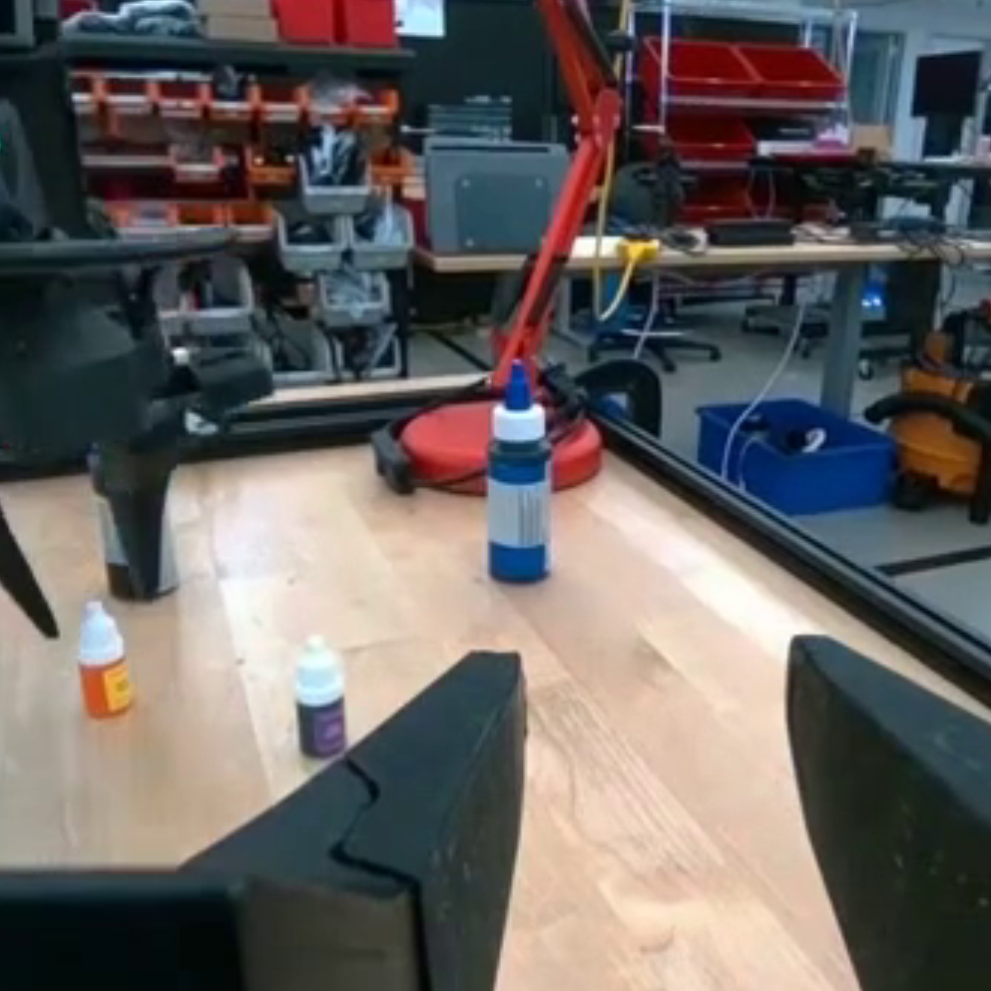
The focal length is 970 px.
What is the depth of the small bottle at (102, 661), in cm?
41.5
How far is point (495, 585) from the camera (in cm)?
53.1
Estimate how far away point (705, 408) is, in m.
3.15
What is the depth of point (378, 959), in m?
0.05
